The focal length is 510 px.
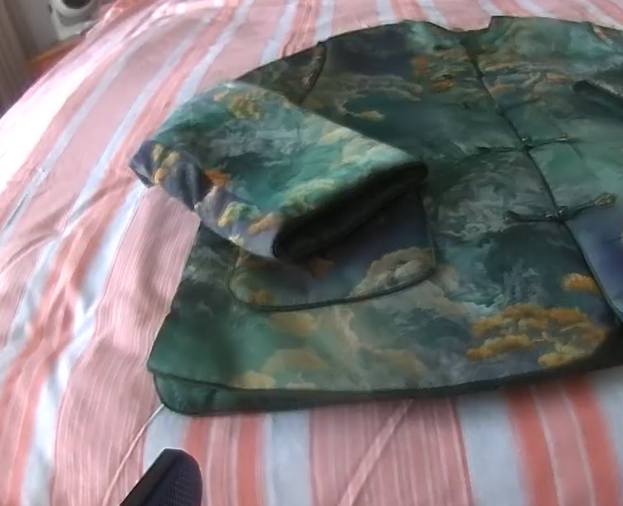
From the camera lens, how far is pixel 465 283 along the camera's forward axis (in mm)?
316

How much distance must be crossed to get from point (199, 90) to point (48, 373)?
48.9 centimetres

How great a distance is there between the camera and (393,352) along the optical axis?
0.29 meters

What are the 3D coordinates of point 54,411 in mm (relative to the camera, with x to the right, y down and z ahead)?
(-203, 112, 348)

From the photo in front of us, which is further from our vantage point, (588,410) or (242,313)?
(242,313)

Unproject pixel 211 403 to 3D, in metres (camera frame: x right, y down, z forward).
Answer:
(-0.066, 0.093, 0.314)

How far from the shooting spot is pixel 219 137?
18.93 inches

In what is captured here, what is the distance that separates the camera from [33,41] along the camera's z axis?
7.888 feet

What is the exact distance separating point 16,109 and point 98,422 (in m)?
1.08

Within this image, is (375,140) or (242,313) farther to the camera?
(375,140)

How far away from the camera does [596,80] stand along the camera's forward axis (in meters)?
0.46

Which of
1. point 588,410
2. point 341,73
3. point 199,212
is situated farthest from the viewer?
point 341,73

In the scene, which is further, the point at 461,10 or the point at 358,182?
the point at 461,10

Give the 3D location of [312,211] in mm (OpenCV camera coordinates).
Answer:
(0, -29, 364)

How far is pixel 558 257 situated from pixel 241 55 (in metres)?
0.68

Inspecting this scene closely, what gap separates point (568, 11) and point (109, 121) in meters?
0.82

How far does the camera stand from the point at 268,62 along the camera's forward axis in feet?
2.54

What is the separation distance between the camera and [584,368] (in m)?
0.26

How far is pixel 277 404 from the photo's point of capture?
302mm

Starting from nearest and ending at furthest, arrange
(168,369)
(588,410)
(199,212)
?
(588,410), (168,369), (199,212)

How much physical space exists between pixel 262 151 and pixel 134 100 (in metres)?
0.43

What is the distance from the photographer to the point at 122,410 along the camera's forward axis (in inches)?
13.17

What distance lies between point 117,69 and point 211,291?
0.76 metres
